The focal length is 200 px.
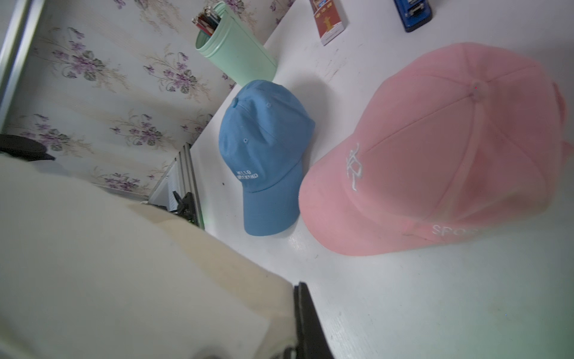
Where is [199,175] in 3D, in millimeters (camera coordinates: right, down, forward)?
(-267, -8, 602)

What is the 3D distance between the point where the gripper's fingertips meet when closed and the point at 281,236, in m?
0.268

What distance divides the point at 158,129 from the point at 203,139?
16.3 centimetres

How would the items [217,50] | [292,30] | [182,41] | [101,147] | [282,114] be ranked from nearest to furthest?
1. [282,114]
2. [217,50]
3. [292,30]
4. [182,41]
5. [101,147]

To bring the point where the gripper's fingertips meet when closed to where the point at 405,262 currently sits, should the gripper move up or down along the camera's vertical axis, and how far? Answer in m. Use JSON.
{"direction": "down", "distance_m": 0.041}

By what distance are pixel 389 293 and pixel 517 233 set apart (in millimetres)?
134

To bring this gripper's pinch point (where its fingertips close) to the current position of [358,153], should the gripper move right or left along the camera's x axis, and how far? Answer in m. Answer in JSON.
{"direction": "right", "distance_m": 0.073}

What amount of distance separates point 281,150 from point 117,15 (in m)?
0.512

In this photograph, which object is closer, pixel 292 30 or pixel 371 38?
pixel 371 38

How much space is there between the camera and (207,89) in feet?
2.123

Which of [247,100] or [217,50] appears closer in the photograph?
[247,100]

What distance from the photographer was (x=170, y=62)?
0.561m

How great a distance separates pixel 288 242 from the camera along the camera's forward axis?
345 millimetres

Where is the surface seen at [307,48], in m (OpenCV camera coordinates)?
(0.041, -0.271, 0.452)

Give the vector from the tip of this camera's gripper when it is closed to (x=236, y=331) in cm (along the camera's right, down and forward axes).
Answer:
(-2.2, 0.8, -1.3)

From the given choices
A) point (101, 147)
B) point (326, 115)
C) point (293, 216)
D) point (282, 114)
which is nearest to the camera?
point (282, 114)

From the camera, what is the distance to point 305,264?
316 mm

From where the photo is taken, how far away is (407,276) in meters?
0.232

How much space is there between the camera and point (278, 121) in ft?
1.039

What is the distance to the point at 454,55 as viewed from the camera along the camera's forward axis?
0.166 metres

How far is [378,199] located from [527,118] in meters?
0.118

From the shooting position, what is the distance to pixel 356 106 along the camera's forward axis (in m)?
0.335

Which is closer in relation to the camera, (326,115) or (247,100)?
(247,100)

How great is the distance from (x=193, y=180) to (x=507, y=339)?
0.661 meters

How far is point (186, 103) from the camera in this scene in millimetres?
650

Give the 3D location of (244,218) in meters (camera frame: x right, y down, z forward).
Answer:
(-0.084, 0.071, 0.384)

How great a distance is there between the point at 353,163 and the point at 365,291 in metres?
0.154
